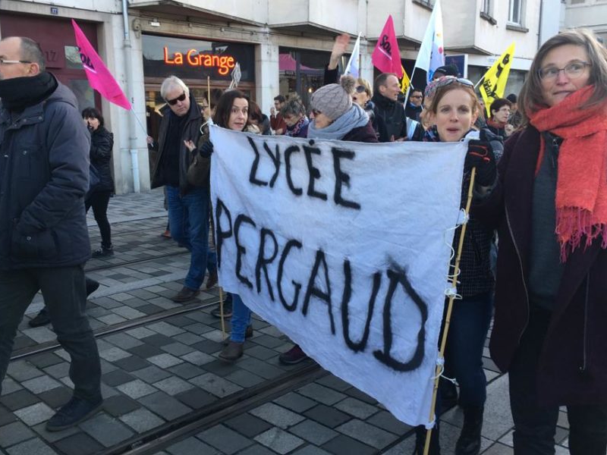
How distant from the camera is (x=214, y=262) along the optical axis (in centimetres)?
582

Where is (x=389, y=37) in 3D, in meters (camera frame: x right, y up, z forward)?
(1.33, 2.94, 9.23)

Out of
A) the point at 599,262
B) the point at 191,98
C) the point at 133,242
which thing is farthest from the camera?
the point at 133,242

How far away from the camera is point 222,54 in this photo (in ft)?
49.3

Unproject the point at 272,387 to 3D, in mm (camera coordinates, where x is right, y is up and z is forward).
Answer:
(-201, -1045, 3869)

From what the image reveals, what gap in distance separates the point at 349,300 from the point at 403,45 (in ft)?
61.0

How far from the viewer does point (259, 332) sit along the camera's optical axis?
487 centimetres

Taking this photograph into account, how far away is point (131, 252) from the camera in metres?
7.65

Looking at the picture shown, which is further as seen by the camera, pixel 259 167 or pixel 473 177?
pixel 259 167

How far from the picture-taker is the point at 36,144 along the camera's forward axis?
3.11 m

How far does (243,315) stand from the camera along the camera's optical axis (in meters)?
4.25

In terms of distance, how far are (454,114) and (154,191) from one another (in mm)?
11204

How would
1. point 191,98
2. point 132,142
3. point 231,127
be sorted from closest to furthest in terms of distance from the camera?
point 231,127 < point 191,98 < point 132,142

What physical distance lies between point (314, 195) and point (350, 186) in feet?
1.05

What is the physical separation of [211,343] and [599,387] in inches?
117

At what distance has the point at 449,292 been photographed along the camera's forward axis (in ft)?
8.06

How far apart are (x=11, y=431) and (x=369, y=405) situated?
6.80ft

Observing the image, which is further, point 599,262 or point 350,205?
point 350,205

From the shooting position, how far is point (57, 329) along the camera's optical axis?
3.33 meters

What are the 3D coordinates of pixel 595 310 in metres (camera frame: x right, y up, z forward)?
(1.07, -0.31, 2.22)

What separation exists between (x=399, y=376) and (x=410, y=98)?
6227 millimetres

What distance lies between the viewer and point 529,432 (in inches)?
97.7

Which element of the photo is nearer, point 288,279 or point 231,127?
point 288,279
